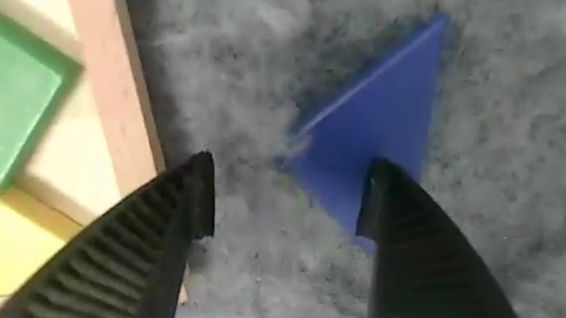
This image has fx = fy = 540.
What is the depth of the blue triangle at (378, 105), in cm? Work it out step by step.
Real size ~ 2.5 cm
Endpoints: (353, 80), (424, 151)
Apparent size = sqrt((424 - 353)**2 + (151 - 80)**2) = 100 px
Distance from the camera = focal length * real size / apparent size = 540 * 2.5 / 100 = 13.5 cm
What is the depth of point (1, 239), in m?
0.130
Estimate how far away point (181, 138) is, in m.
0.133
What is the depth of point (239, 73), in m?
0.127
